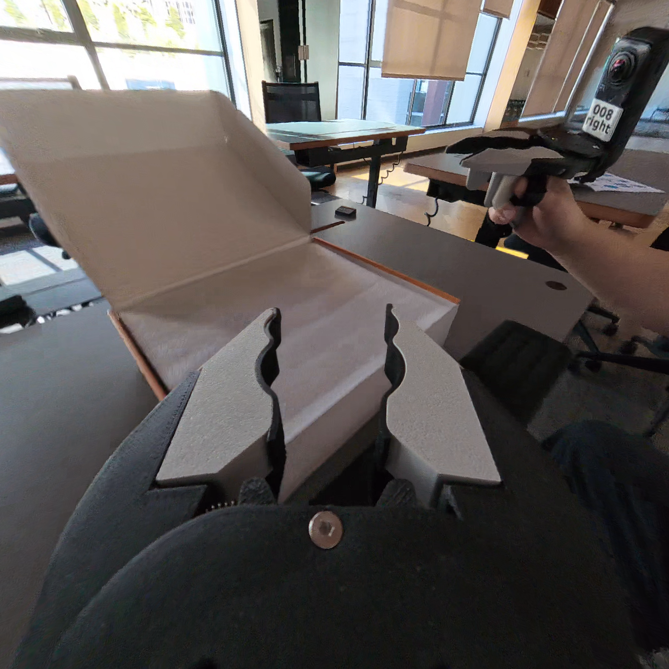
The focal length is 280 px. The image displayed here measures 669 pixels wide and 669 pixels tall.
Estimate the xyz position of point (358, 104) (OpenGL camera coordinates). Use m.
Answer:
(0.353, 3.445, -4.208)

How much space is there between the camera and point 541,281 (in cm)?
56.5

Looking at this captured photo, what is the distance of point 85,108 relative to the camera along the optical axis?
421 millimetres

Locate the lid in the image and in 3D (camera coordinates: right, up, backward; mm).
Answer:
[155,188], at (-292, 238, -458)

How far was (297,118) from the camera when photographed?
88.89 inches

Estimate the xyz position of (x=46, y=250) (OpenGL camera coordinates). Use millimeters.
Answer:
(-2198, 639, -2142)

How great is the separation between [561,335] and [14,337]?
84.1 centimetres

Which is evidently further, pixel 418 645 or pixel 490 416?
pixel 490 416

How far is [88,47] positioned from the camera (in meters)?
2.275

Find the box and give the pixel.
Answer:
[380, 314]

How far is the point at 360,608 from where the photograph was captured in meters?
0.041

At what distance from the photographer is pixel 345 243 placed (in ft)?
2.253

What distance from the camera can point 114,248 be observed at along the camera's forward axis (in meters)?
0.381

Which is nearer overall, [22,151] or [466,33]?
[22,151]

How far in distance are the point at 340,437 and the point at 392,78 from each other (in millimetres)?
5755

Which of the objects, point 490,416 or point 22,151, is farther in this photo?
point 22,151

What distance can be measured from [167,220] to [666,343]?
179.6 centimetres

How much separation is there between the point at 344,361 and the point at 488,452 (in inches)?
9.00

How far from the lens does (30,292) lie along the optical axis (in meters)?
0.520
